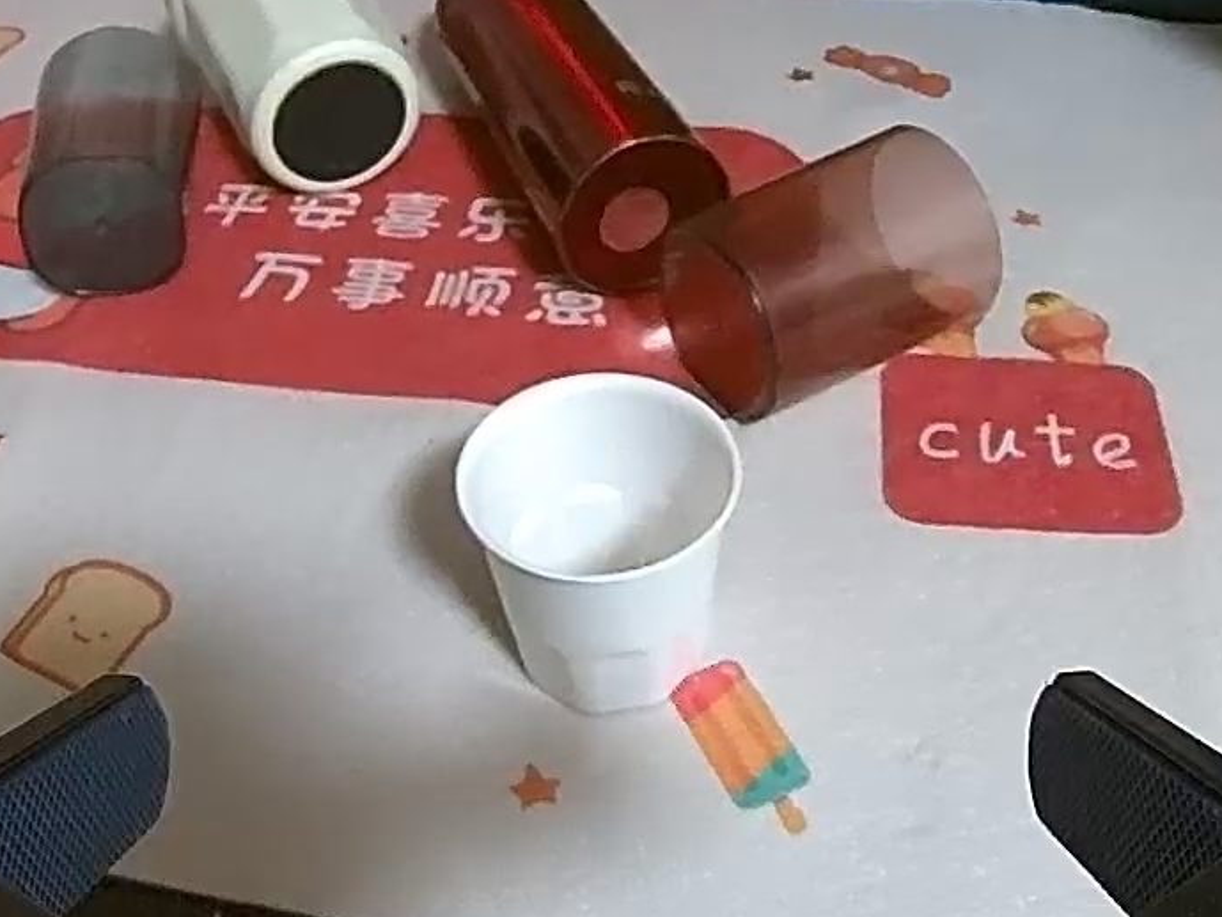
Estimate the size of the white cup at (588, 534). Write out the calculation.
True size: about 8.4 cm
Endpoints: (562, 700), (615, 375)
Size in the image = sqrt((615 - 562)^2 + (700 - 375)^2) = 329 px
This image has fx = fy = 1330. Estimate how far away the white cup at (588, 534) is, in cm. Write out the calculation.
Depth = focal length * true size / size in the image = 1330 * 8.4 / 329 = 34.0 cm
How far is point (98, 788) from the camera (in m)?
0.113
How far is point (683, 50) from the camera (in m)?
0.606
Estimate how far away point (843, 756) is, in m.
0.323
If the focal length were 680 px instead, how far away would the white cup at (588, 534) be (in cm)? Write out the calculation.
Depth = focal length * true size / size in the image = 680 * 8.4 / 329 = 17.4 cm
